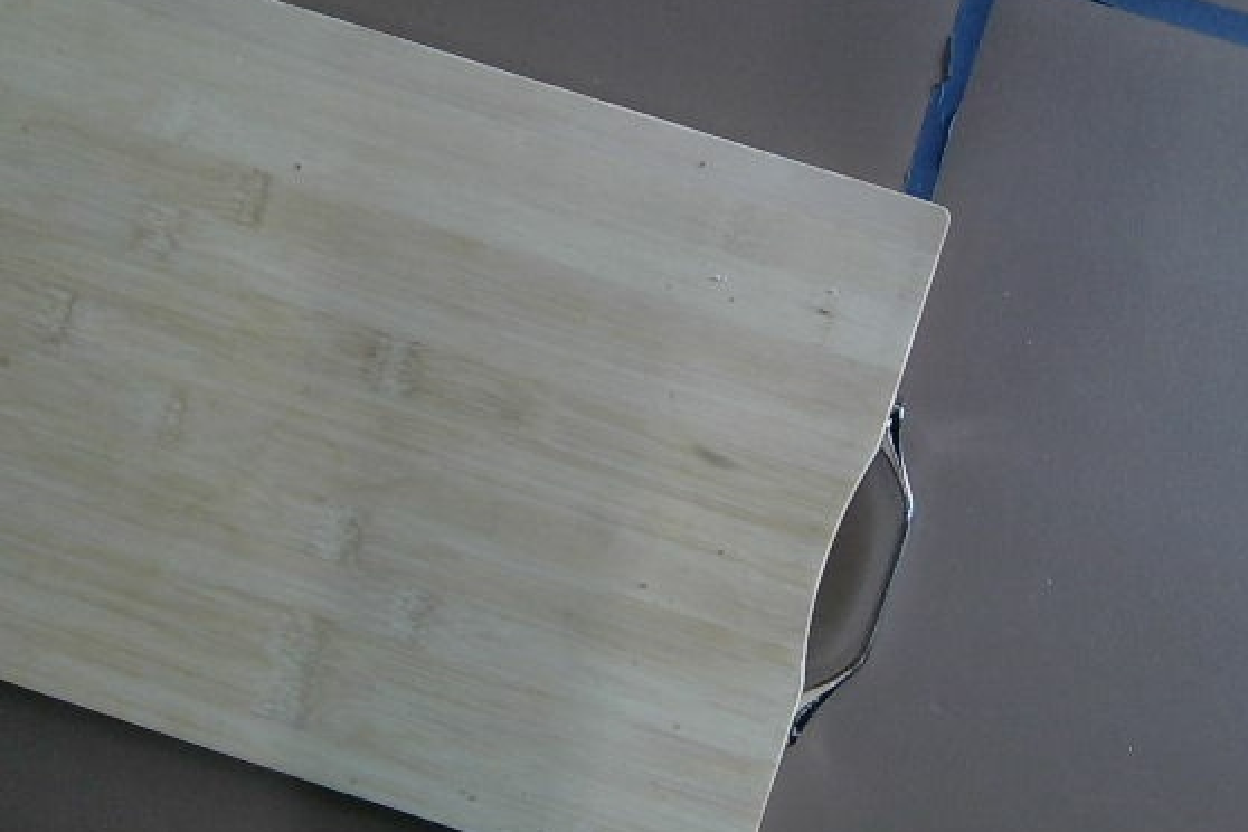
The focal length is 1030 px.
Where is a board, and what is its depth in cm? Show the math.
Pixel: (450, 390)
Edges: (260, 763), (477, 63)
Size in the image = √((477 - 260)² + (763 - 63)²) = 733 px
Real size ≈ 24.3 cm
Distance = focal length · real size / size in the image = 1030 · 24.3 / 733 = 34.1 cm
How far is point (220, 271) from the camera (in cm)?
34.1
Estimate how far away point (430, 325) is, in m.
0.34
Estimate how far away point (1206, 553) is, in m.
0.34
